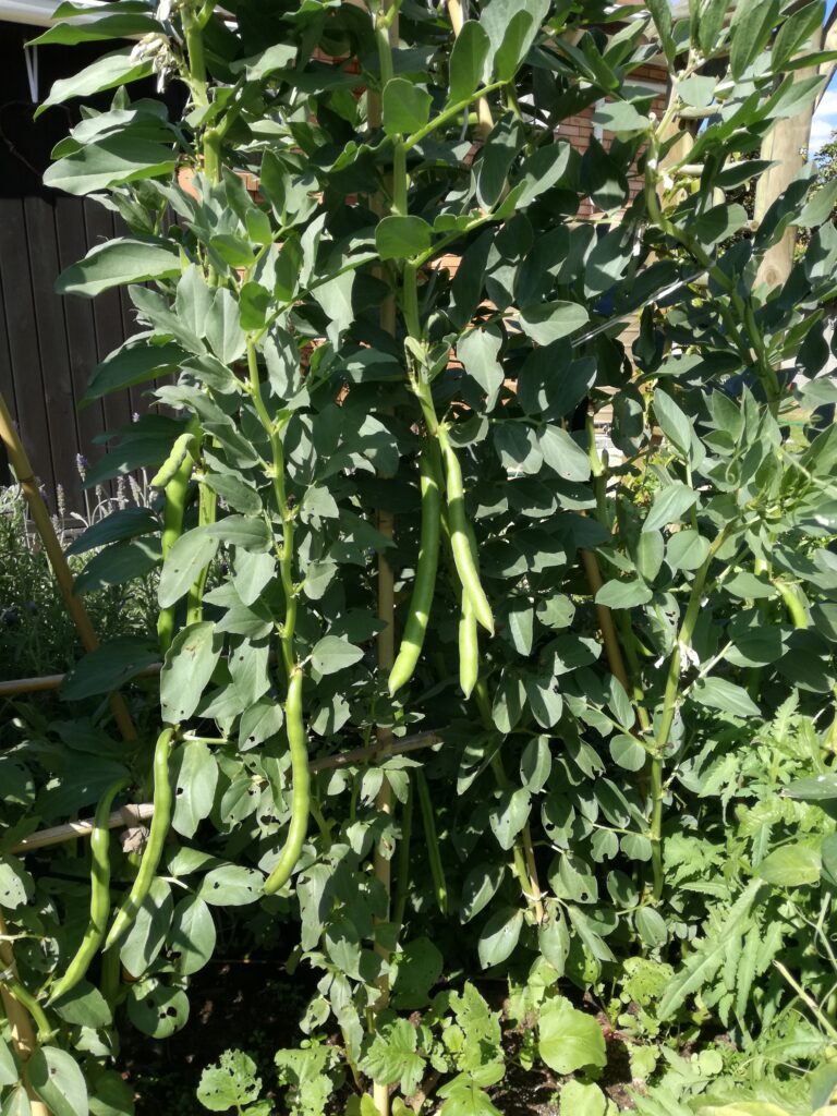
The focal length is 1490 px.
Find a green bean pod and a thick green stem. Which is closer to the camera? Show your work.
Green bean pod: pixel (421, 579), depth ≈ 125.6 cm
Thick green stem: pixel (671, 712), depth ≈ 146.4 cm
Depths: 125.6 < 146.4
Answer: green bean pod
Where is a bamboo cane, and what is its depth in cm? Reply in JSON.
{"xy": [146, 809], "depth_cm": 130.8}
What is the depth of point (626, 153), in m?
1.388
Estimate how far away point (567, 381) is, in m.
1.334
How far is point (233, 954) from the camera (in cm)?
172.6
